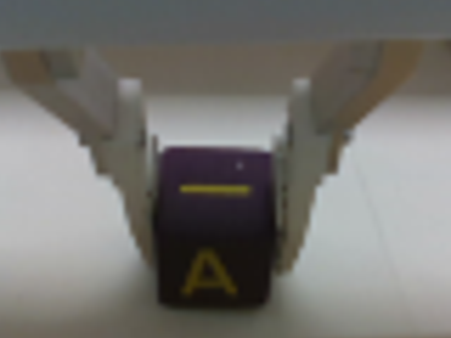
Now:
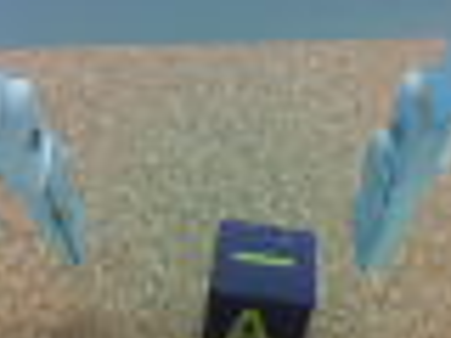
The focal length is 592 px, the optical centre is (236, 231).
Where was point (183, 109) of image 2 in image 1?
out of view
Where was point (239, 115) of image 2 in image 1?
out of view
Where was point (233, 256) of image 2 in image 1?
moved
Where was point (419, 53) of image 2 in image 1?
out of view
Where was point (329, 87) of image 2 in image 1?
out of view
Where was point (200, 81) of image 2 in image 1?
out of view
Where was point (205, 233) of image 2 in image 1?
out of view
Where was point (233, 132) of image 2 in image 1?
out of view
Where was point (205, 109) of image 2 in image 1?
out of view
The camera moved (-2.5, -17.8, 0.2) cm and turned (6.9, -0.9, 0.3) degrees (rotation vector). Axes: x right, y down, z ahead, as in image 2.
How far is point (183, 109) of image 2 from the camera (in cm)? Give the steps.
Same point in image 1: out of view, so can't triangulate
Depth by eye ≈ 33.6 cm
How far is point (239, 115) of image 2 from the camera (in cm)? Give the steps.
Same point in image 1: out of view, so can't triangulate
Depth by eye ≈ 33.8 cm
